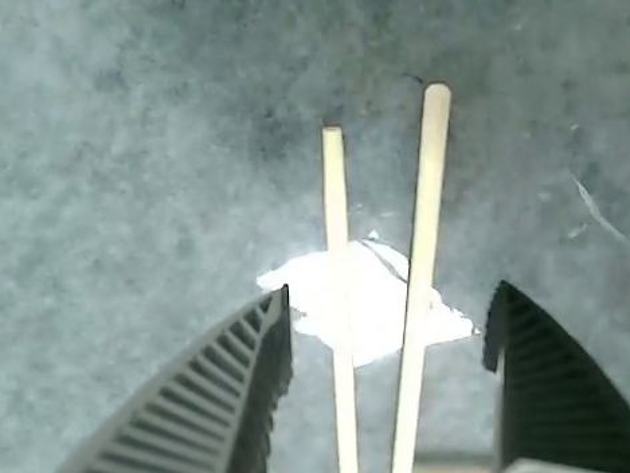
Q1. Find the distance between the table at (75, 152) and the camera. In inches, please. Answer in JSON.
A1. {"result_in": 5.7}

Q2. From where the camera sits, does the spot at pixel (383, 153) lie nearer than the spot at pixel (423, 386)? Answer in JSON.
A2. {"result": true}

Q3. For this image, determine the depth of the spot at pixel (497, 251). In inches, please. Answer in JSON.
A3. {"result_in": 5.9}

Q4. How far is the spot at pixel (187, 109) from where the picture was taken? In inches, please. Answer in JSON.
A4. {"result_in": 5.5}

